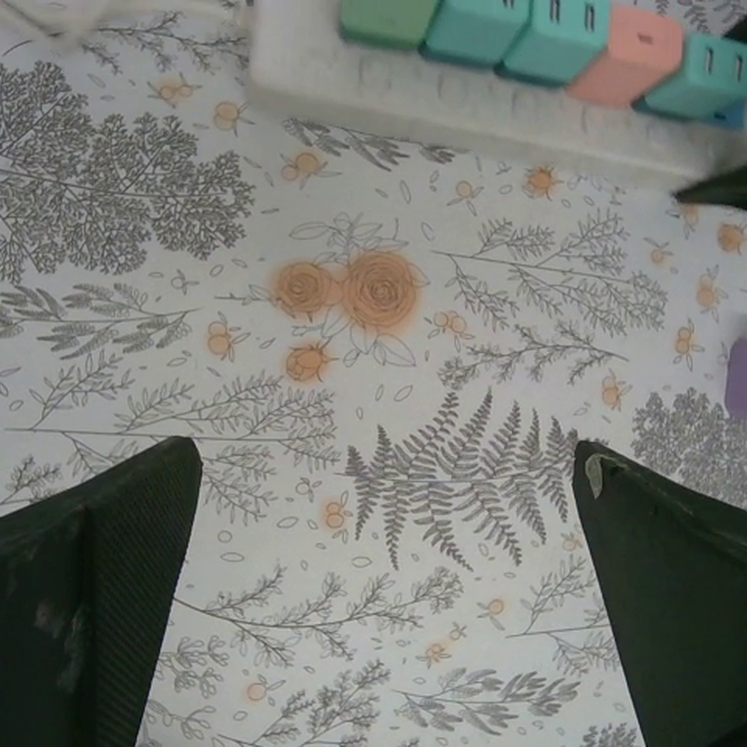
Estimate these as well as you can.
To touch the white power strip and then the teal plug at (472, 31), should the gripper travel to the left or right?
right

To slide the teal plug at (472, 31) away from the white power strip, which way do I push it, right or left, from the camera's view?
right

